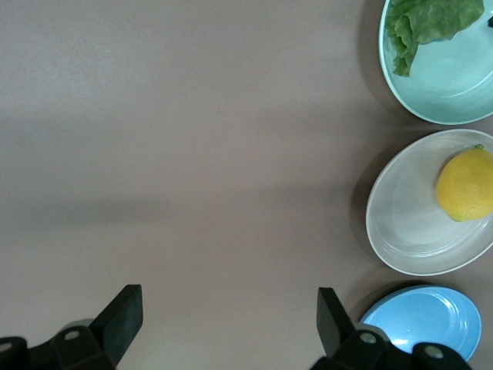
1. If a crop mistakenly cut the lemon out of the photo, which half was removed, left or right?
right
2. If the gripper moved sideways into the lettuce, which side of the gripper, right or left, would lead into the contact, as the camera sees it?
right
3. If I flick the lettuce sideways toward whichever left-or-right border of the image is closest, does it go left or right?
right
